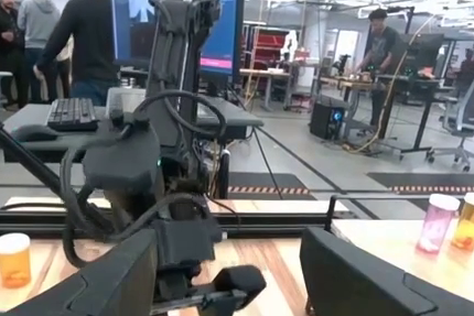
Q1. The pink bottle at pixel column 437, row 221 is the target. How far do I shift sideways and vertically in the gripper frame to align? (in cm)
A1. right 24.4 centimeters; down 11.6 centimeters

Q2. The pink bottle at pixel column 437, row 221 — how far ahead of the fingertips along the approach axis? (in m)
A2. 0.241 meters

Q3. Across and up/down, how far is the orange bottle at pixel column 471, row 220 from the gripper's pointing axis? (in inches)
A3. right 11.8 inches; down 5.0 inches

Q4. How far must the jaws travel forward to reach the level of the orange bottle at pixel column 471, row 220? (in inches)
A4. 10.3 inches

